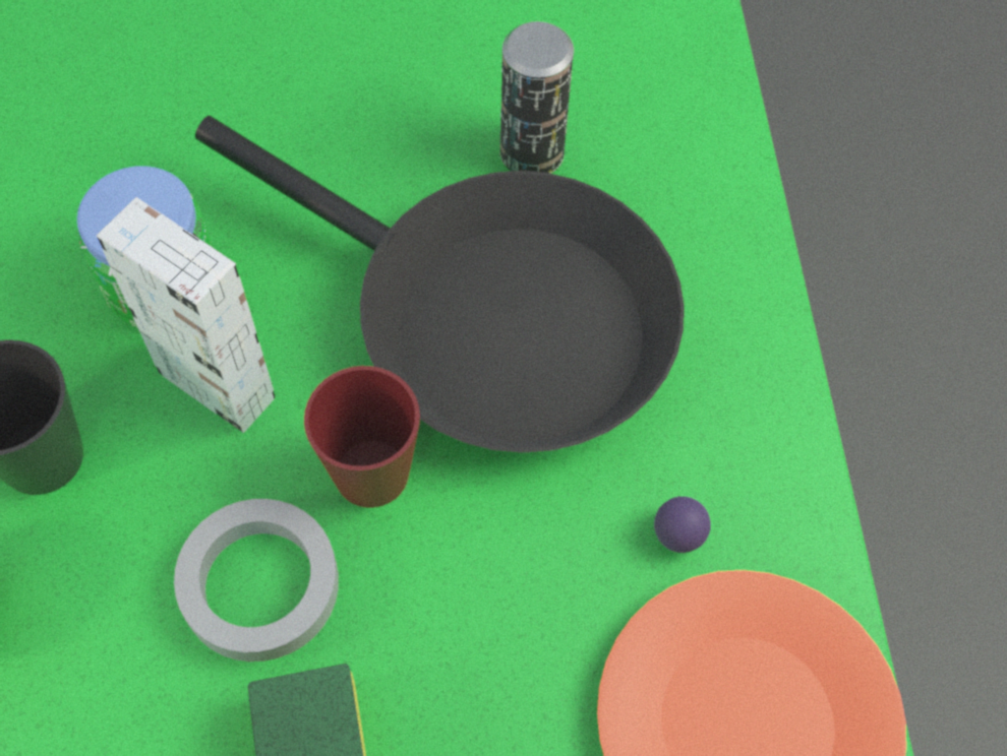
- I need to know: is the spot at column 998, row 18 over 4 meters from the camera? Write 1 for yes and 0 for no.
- 0
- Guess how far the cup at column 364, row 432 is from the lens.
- 0.987 meters
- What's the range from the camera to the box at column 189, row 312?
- 0.857 meters
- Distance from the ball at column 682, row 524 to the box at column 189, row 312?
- 0.359 meters
